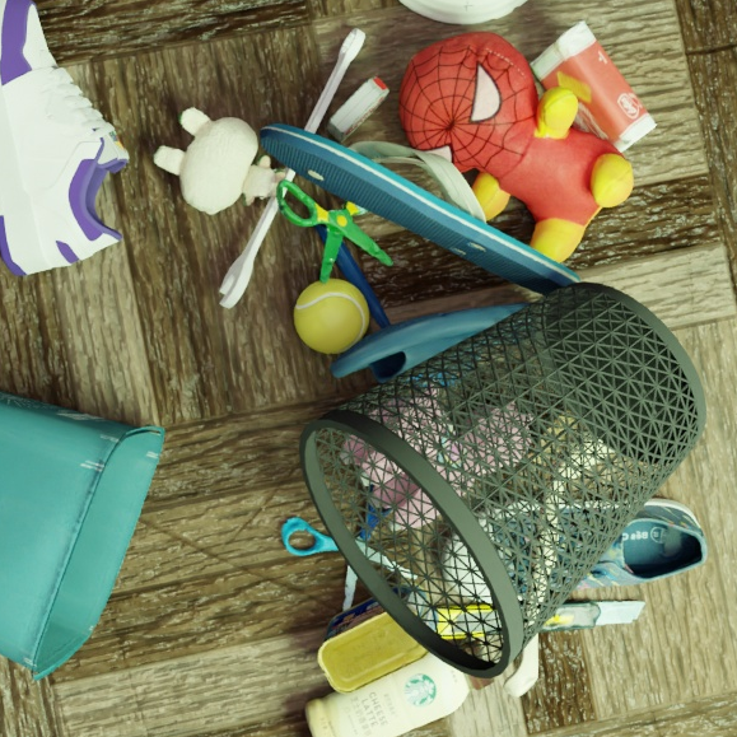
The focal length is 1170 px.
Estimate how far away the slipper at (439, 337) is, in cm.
98.7
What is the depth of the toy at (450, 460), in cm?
99.9
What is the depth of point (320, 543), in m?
1.025
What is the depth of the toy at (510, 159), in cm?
101.0
